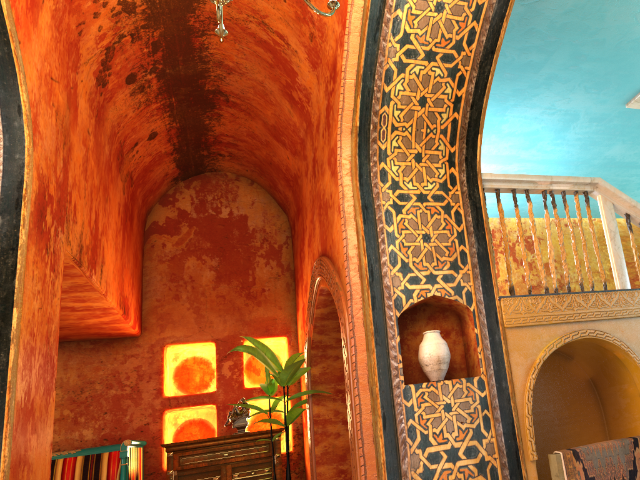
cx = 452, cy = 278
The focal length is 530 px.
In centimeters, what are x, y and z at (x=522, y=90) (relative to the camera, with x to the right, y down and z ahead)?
(78, -207, 590)

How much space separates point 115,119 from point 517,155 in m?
4.81

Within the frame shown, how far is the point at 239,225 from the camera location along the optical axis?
8.15 metres

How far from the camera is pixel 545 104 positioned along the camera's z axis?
6225 millimetres

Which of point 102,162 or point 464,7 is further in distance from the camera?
point 102,162

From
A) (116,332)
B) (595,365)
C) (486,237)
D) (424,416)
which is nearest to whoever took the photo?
(424,416)

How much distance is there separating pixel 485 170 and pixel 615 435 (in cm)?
418

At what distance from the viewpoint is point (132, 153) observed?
248 inches

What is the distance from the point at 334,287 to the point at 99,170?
2639 mm

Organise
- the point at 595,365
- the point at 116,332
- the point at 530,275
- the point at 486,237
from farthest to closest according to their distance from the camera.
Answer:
1. the point at 530,275
2. the point at 116,332
3. the point at 595,365
4. the point at 486,237

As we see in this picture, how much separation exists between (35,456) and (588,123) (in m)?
6.36

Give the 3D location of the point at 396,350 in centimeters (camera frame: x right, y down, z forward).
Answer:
(-37, 53, 393)

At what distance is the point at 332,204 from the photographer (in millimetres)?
4942

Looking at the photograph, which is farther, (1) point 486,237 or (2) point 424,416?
(1) point 486,237

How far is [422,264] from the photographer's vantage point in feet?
13.8

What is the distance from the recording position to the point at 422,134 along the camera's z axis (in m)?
4.40

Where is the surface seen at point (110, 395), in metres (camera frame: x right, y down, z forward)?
(-4.38, 1.53, 6.95)

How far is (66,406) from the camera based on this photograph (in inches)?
266

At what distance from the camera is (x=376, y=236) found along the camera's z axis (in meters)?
4.13

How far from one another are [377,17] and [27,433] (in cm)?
349

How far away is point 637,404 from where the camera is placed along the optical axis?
483 centimetres

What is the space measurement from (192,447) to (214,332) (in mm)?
1675
